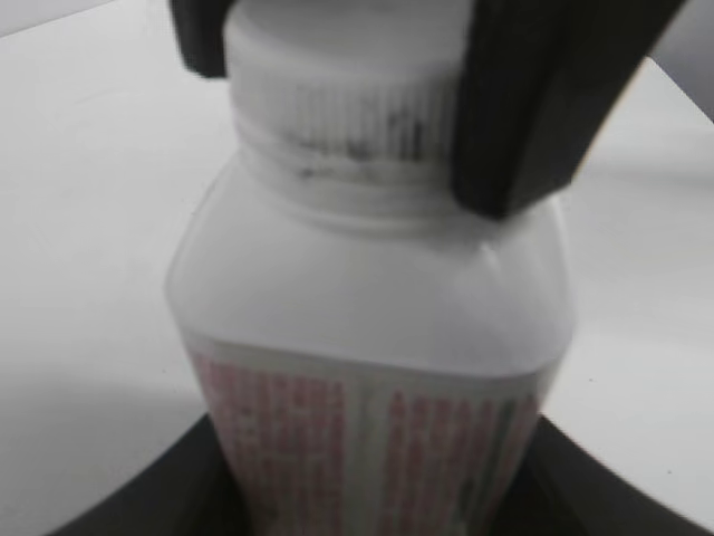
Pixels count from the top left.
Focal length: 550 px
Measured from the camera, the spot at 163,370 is 6.9 in away.
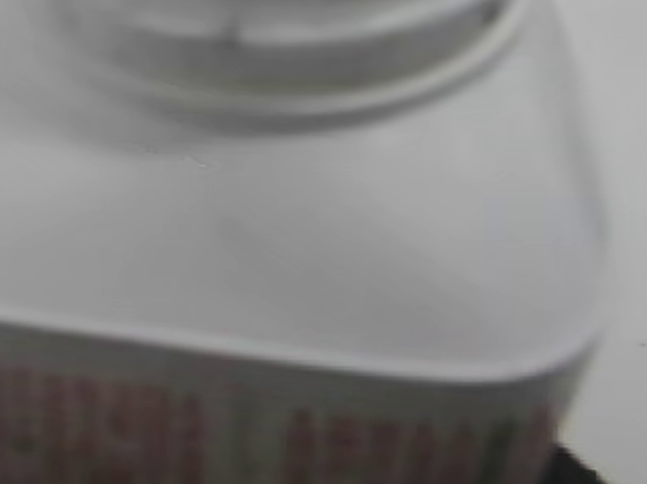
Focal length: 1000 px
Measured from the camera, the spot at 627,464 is 6.6 in away.
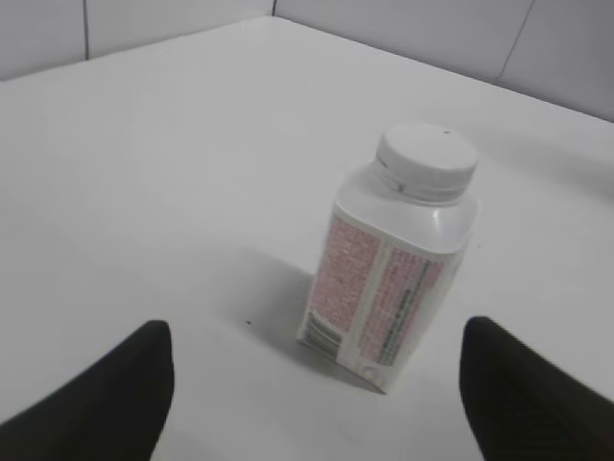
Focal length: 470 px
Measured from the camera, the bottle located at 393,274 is 8.4 in away.
